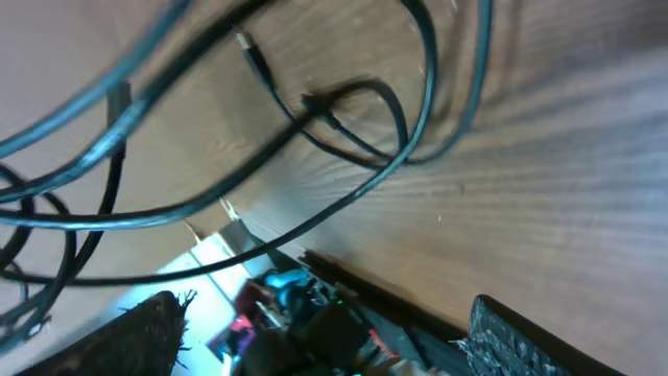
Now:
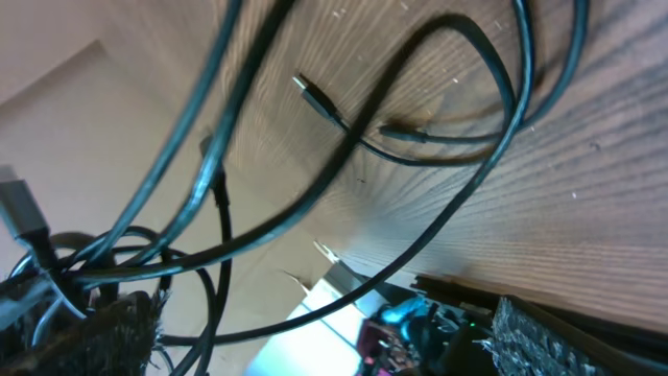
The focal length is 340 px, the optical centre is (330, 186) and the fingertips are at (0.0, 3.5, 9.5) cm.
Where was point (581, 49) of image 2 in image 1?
[474, 113]
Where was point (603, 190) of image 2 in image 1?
[458, 221]
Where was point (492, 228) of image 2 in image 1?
[375, 227]
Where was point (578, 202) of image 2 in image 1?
[440, 224]
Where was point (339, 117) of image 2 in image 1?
[273, 85]
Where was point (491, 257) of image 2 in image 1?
[369, 250]
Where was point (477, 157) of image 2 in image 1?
[379, 167]
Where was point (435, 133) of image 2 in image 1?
[356, 133]
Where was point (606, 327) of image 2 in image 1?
[435, 322]
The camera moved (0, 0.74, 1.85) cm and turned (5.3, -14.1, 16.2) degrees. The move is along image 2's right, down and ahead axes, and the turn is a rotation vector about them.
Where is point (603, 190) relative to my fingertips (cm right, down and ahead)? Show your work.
Same point in image 1: (458, 221)
Lens distortion: small, but the point shifts too little to triangulate reliably
Depth by eye ~ 15.5 cm
Right of the camera ~ 12.6 cm
Down from the camera ~ 0.2 cm
Offset = (right, down, depth) - fingertips = (12.6, 0.2, 15.5) - (0.0, 3.5, 9.5) = (12.6, -3.3, 6.0) cm
Between the fingers? no
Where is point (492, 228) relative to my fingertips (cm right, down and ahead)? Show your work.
Same point in image 1: (375, 227)
Lens distortion: small
Without the rotation = (375, 227) rotated by (-5.3, 14.1, -16.2) degrees = (481, 235)
Shift in x = 481 - 492 = -11 px
Pixels from centre = 481 - 330 = 151 px
Depth = (focal length * move right - pixels from centre * move ahead) / shift = (340 * 0 - 151 * 1.85) / (-11) = (0 - 279.35) / (-11) = -279.35 / (-11) = 25.4 cm
Right of the camera = (x - centre x) * depth / focal length = (492 - 330) * 25.4 / 340 = 12.1 cm
Down from the camera = (y - centre y) * depth / focal length = (228 - 186) * 25.4 / 340 = 3.1 cm
Offset = (right, down, depth) - fingertips = (12.1, 3.1, 25.4) - (0.0, 3.5, 9.5) = (12.1, -0.4, 15.9) cm
Between the fingers? no
